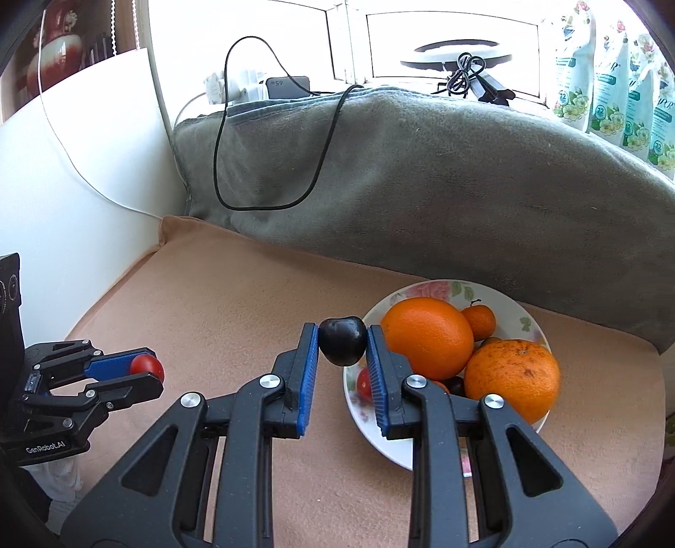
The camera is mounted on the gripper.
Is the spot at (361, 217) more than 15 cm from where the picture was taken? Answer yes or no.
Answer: Yes
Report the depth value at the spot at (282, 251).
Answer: I'd estimate 34.4 cm.
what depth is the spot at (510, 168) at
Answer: Approximately 15.0 cm.
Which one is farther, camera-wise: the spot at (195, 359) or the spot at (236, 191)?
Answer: The spot at (236, 191).
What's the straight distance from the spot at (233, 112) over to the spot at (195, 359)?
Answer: Around 27.2 cm.
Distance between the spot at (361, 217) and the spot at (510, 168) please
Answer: Estimated: 13.6 cm.
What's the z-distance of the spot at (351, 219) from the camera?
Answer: About 23.8 cm from the camera.
